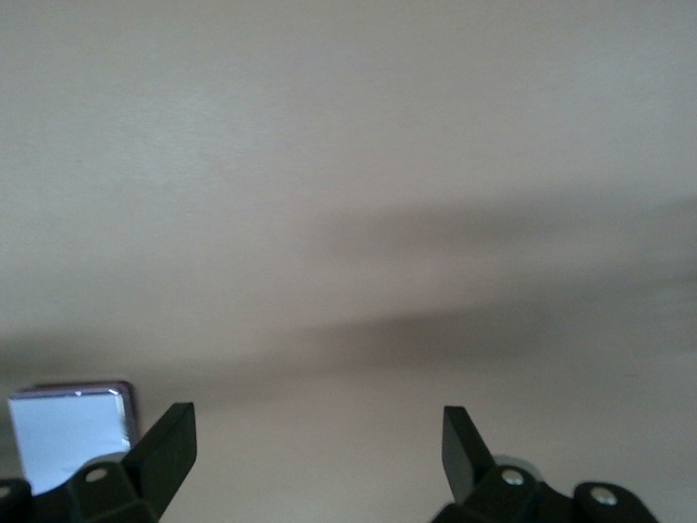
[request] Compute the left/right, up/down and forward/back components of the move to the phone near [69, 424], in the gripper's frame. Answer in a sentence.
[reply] The TCP reaches the phone near [69, 424] after a tool-frame translation of 7.2 inches to the left, 2.6 inches down and 4.7 inches forward.
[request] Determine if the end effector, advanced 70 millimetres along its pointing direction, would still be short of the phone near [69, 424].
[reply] Yes
